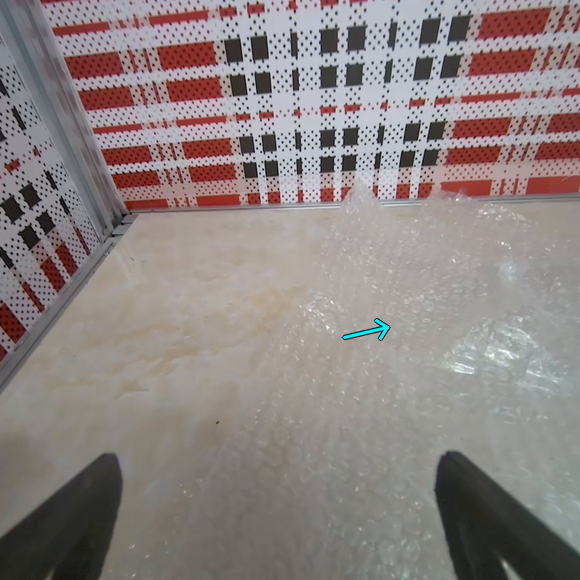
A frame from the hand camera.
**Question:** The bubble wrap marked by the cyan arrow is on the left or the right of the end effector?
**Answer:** Right.

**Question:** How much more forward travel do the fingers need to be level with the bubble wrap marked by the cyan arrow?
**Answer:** Approx. 17 cm.

